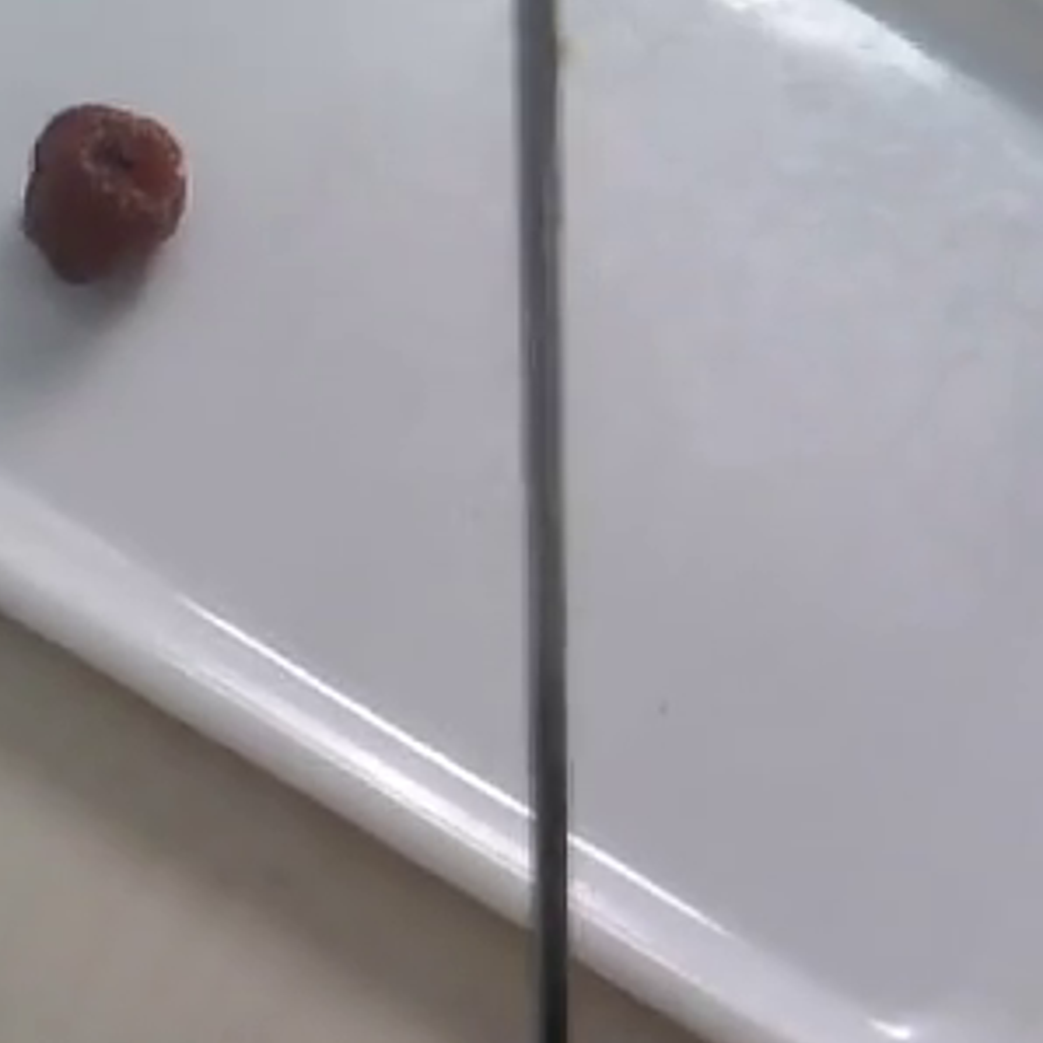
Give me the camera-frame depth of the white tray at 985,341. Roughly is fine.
12 in.
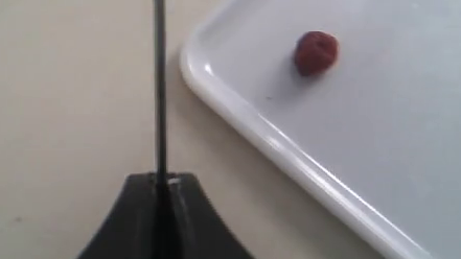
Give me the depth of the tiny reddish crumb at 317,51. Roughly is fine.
11 in.
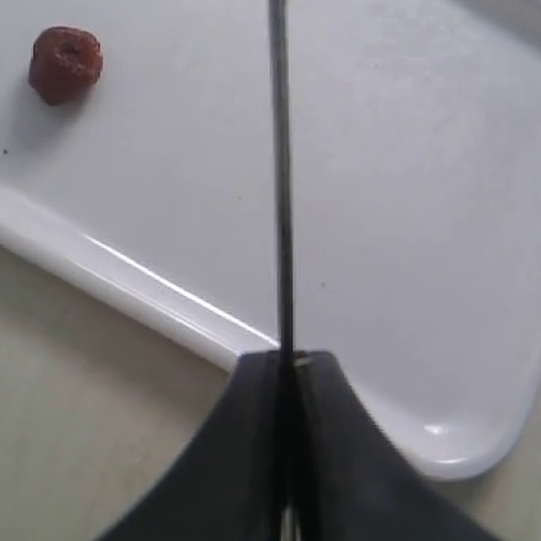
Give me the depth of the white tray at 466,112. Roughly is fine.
11 in.
